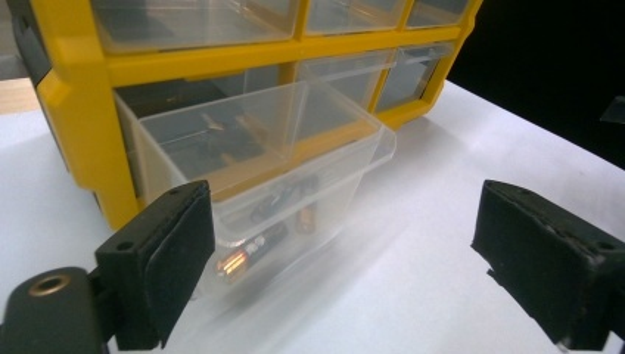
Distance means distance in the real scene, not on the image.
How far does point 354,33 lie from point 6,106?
1.054 feet

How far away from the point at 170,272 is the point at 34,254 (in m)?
0.187

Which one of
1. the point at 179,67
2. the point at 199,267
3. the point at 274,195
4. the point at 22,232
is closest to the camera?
the point at 199,267

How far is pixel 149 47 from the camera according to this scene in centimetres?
15.6

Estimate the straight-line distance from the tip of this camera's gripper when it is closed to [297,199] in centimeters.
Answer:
3.4

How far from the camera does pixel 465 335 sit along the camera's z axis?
21.4cm

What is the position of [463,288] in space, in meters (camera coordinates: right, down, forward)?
(0.115, 0.085, 0.242)

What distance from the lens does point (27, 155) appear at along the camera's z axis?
9.75 inches

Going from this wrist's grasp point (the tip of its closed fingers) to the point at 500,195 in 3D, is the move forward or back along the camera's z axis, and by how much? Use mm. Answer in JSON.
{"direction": "back", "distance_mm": 29}

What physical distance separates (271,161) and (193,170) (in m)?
0.067

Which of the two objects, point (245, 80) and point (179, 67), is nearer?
point (179, 67)

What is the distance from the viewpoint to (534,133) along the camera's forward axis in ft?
1.554

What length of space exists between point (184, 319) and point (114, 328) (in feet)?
0.450

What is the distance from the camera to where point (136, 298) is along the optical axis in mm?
62

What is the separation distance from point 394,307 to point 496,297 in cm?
8.8

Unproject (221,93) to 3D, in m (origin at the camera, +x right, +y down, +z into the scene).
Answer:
(-0.058, -0.053, 0.204)

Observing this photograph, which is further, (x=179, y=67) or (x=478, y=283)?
(x=478, y=283)

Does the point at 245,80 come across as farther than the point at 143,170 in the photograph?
Yes

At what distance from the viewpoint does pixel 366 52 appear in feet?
0.878

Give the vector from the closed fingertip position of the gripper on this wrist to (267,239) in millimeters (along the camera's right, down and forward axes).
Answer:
(-35, 28, 67)

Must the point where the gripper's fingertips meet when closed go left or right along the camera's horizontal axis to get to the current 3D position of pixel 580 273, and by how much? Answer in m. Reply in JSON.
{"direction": "right", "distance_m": 0.043}

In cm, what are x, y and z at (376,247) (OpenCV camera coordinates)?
(5.1, 5.5, 25.4)

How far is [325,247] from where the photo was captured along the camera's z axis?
0.797ft

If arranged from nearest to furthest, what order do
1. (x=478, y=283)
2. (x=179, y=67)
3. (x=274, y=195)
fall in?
(x=274, y=195), (x=179, y=67), (x=478, y=283)

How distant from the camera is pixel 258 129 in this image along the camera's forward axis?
0.214 m

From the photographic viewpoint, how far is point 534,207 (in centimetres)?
7.7

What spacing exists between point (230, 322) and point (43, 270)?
0.115 m
